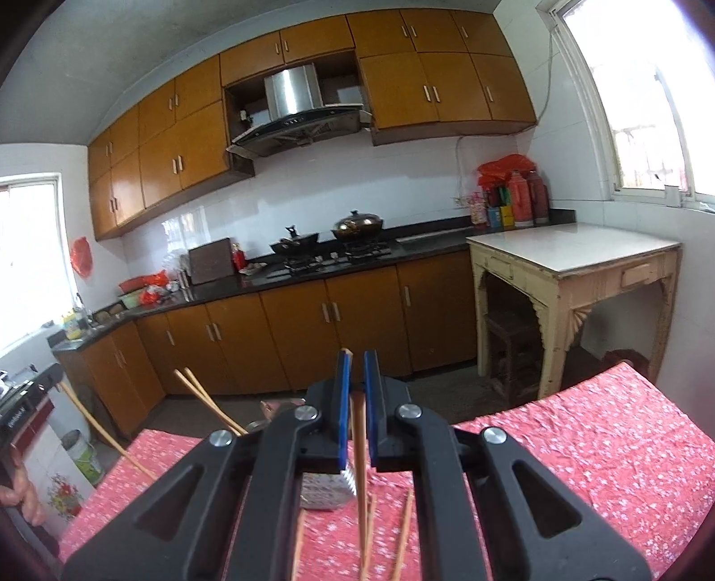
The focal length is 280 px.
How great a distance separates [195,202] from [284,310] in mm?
1275

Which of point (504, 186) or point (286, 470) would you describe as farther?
point (504, 186)

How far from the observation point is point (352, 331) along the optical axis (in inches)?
57.92

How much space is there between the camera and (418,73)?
4.064ft

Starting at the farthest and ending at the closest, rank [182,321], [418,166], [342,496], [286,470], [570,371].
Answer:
[418,166], [182,321], [570,371], [342,496], [286,470]

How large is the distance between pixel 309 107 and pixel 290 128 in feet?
0.754

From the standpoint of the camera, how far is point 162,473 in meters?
0.363

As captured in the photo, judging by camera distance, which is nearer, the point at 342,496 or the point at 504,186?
the point at 342,496

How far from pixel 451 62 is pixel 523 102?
0.540 m

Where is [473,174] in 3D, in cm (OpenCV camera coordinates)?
(83.2, -83.4, 173.5)

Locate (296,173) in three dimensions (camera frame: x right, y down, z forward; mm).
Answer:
(-427, -822, 1780)

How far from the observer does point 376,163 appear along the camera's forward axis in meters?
1.750

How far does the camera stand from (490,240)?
108.9cm

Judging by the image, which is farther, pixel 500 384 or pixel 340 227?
pixel 340 227

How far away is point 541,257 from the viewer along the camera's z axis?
2.259ft

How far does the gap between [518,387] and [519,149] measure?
1.687 m

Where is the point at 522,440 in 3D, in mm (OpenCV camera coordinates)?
(274, 248, 345)

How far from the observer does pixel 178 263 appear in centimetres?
190.0

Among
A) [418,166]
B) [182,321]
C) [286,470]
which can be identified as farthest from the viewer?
[418,166]

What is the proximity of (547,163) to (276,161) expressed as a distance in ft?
6.162

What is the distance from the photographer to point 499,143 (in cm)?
165.8

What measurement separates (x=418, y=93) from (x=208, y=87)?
137.4cm

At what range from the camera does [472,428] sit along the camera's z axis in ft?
1.339
